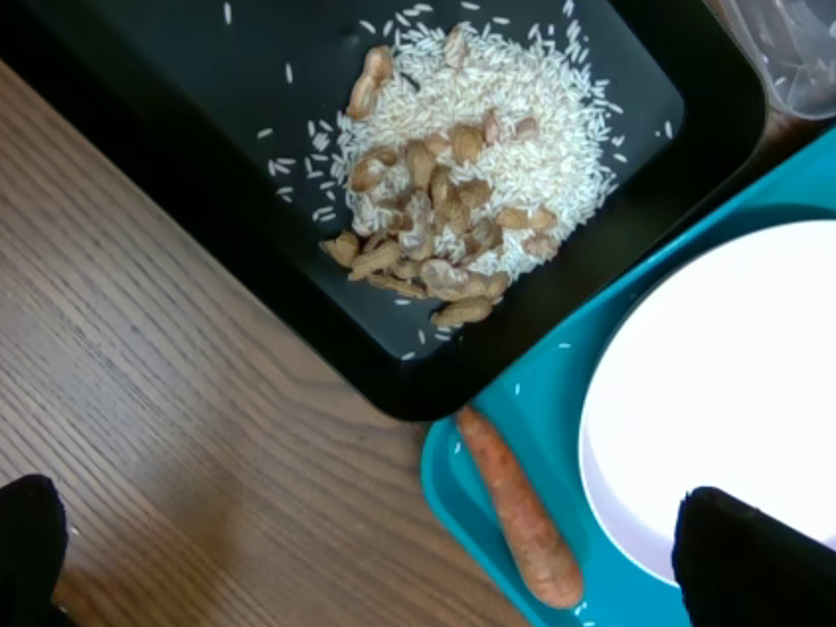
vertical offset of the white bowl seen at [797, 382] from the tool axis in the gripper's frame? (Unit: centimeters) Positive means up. -10
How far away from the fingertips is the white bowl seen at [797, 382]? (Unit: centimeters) 28
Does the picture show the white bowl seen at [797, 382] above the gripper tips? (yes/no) Yes
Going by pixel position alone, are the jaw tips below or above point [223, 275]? Below
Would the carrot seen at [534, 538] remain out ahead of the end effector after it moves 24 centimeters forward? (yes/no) No
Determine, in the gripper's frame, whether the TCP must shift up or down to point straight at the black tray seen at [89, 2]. up
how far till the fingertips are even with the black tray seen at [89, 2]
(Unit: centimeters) 20
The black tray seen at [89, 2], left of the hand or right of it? left
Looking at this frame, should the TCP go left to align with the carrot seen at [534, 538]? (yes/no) No
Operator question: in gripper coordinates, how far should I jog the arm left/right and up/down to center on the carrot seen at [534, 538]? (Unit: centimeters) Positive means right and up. [7, -16]
